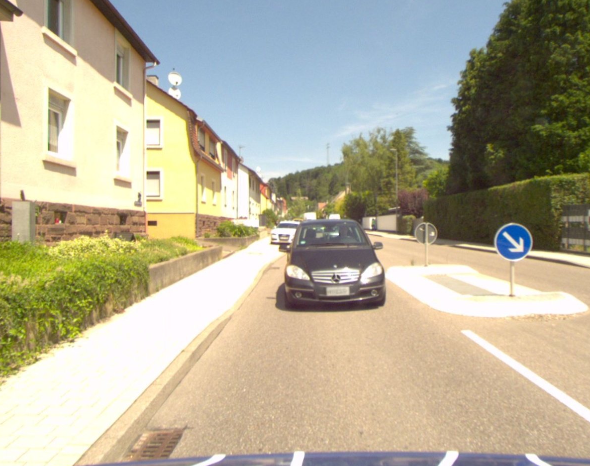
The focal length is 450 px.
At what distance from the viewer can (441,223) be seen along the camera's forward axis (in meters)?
30.1

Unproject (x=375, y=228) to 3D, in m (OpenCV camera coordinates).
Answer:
(9.84, -0.63, 54.61)

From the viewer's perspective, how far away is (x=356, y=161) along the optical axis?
208 feet

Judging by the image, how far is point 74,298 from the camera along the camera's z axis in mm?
5654

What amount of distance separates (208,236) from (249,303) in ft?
53.4

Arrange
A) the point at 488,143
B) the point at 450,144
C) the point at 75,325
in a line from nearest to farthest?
the point at 75,325 < the point at 488,143 < the point at 450,144

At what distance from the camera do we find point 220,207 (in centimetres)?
3260

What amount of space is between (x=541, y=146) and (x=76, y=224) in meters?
18.6

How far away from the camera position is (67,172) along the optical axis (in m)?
11.3

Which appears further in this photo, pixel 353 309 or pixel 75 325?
pixel 353 309

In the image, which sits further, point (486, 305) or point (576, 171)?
point (576, 171)

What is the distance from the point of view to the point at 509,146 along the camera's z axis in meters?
22.1

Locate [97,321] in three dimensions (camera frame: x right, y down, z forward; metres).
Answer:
(-2.74, 1.23, 6.37)

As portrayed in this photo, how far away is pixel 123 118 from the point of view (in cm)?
1489

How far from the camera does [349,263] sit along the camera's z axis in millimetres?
8485

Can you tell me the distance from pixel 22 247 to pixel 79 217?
3.18 metres

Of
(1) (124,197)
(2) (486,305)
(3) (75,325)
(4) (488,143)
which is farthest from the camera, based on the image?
(4) (488,143)

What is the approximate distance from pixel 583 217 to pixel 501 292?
7.85 metres

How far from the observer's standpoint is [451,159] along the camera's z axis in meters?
30.2

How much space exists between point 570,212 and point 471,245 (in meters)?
7.55

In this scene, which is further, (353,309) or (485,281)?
(485,281)

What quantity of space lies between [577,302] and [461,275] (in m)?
3.65

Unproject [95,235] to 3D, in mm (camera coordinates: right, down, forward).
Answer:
(-5544, 84, 12686)
